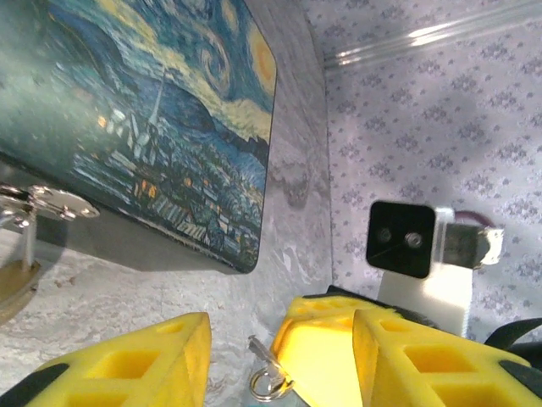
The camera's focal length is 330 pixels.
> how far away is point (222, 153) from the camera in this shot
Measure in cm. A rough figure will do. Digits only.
18
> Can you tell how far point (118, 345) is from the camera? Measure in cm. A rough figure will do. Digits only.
7
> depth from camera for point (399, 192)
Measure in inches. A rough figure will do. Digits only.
29
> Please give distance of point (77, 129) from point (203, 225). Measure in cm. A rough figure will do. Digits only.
7
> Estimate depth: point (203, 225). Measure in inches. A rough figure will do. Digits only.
6
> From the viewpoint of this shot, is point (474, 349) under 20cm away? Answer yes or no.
yes
